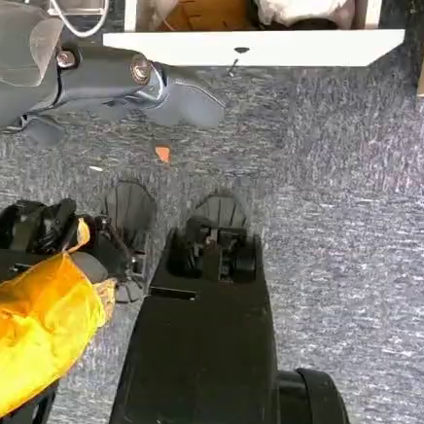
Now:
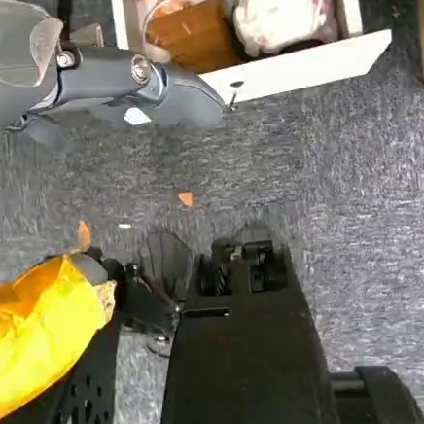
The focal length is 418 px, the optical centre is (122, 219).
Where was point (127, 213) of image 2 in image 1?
[101, 156]
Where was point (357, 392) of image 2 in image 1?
[298, 393]
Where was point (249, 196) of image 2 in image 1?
[224, 164]
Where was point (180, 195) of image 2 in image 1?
[157, 149]
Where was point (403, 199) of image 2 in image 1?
[365, 197]
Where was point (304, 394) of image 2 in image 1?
[253, 392]
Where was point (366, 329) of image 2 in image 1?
[300, 307]
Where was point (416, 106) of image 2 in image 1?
[403, 110]
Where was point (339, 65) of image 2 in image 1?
[343, 53]
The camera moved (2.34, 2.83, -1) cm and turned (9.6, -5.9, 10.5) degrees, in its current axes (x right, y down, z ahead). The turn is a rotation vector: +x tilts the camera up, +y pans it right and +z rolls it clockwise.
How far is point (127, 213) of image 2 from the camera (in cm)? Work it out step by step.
Same point in image 1: (101, 156)
Lens distortion: small
Without the rotation = (101, 156) rotated by (-9.6, 5.9, -10.5) degrees = (139, 227)
Disparity in y = 227 - 213 = 14 px
Pixels from centre = 227 - 219 = 8 px
Depth = (focal length * move down - pixels from centre * move ahead) / disparity = (418 * 2.83 - 8 * (-1)) / 14 = (1182.94 - (-8)) / 14 = 1190.94 / 14 = 85.1 cm
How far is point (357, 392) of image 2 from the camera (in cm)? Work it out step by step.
Same point in image 1: (298, 393)
Lens distortion: small
Without the rotation = (298, 393) rotated by (-9.6, 5.9, -10.5) degrees = (410, 449)
Disparity in y = 449 - 392 = 57 px
Pixels from centre = 449 - 219 = 230 px
Depth = (focal length * move down - pixels from centre * move ahead) / disparity = (418 * 2.83 - 230 * (-1)) / 57 = (1182.94 - (-230)) / 57 = 1412.94 / 57 = 24.8 cm
